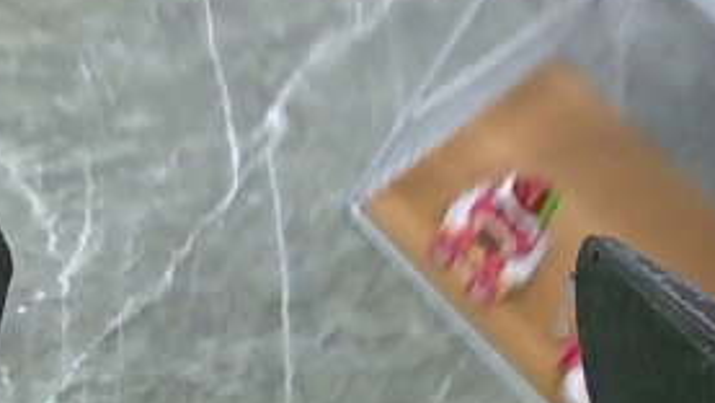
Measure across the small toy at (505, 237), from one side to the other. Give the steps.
Physical size ~ 5.2 cm
Opposite edges: (448, 209), (543, 256)
Size in pixels = sqrt((543 - 448)**2 + (256 - 209)**2) = 106 px
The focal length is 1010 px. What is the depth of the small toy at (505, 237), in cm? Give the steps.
Depth = focal length * physical size / size in pixels = 1010 * 5.2 / 106 = 49.5 cm
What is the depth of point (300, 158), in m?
0.56
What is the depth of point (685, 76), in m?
0.69
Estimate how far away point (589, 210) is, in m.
0.58
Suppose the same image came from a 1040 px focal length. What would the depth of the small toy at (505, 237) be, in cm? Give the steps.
Depth = focal length * physical size / size in pixels = 1040 * 5.2 / 106 = 51.0 cm
